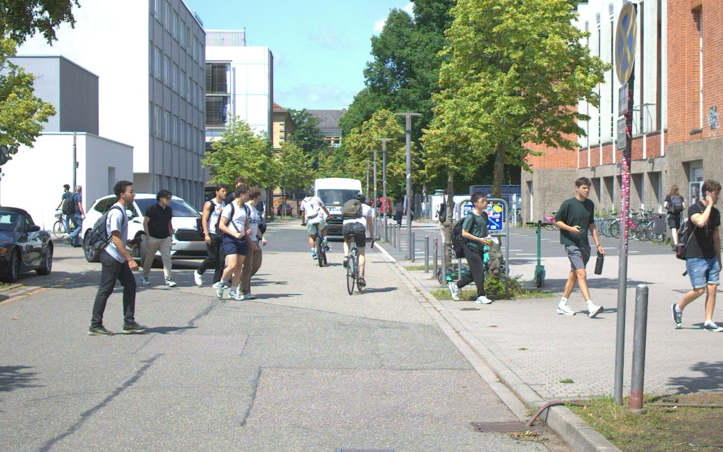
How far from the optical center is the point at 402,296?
2261 cm

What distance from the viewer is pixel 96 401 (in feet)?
35.3

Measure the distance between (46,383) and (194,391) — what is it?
4.50 ft

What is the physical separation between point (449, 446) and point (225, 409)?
221 centimetres

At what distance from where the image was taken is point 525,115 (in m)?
21.4

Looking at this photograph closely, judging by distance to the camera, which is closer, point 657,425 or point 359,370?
point 657,425

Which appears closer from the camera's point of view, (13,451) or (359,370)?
(13,451)

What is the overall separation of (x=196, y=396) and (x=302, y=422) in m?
1.56

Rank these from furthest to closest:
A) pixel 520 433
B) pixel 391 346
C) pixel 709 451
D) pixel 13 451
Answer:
pixel 391 346
pixel 520 433
pixel 13 451
pixel 709 451

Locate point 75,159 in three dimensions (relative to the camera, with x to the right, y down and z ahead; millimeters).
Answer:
(-12871, -2974, 60591)

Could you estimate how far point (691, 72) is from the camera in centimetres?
4117

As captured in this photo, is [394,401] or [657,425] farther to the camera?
[394,401]

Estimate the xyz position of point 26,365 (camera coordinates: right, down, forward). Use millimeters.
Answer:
(-3198, 1321, 12863)

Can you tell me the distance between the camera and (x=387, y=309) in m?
20.0

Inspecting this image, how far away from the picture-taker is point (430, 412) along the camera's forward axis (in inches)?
411

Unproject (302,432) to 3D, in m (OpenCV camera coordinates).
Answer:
(-0.41, 1.43, 9.39)

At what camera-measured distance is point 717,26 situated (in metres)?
38.6

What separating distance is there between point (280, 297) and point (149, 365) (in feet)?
29.3

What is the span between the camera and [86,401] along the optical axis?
35.4 feet

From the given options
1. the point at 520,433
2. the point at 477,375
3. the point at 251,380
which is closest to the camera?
the point at 520,433

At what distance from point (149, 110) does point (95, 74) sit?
11.2 m

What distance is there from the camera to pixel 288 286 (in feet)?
80.8

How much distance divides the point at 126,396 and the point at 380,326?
6.54 meters
